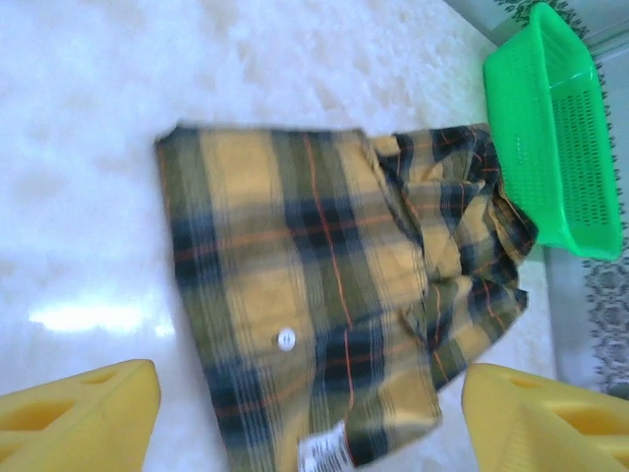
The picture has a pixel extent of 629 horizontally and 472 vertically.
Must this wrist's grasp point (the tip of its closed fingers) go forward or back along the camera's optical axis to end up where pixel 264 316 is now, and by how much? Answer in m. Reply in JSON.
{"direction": "forward", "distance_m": 0.169}

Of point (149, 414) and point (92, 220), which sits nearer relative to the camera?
point (149, 414)

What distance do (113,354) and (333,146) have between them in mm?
229

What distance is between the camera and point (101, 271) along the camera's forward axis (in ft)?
0.798

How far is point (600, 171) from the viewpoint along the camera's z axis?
65.6cm

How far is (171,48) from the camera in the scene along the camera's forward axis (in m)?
0.294

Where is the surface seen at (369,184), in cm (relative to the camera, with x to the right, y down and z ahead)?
(5.4, -4.9, 34.3)

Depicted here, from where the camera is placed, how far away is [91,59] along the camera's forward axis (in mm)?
257

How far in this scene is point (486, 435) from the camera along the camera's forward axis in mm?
82

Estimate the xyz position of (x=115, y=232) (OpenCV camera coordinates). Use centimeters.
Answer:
(-12.6, -0.4, 25.1)

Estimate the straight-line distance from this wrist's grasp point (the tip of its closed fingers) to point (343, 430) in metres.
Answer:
0.258

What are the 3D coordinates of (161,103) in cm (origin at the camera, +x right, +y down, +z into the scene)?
(-10.8, -10.0, 28.3)

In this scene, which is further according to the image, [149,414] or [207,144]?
[207,144]

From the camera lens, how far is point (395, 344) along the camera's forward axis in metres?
0.340

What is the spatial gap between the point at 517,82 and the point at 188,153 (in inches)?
20.40

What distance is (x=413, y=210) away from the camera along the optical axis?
36.7cm

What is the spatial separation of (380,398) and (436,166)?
282 millimetres

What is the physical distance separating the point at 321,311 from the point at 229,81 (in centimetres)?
20.3

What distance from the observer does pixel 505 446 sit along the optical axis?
7.5 cm

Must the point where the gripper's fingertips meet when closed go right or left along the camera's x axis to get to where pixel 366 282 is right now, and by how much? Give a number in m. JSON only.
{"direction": "right", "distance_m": 0.047}

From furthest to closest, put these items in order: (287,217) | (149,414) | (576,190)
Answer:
(576,190), (287,217), (149,414)

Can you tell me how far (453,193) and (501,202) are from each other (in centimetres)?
12.1

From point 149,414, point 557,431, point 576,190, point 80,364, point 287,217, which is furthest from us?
point 576,190

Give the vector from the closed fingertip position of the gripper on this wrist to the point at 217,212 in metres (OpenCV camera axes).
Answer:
(-0.061, -0.052, 0.165)

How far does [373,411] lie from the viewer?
33.2 centimetres

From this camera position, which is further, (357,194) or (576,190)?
(576,190)

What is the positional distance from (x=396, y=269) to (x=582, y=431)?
0.266 metres
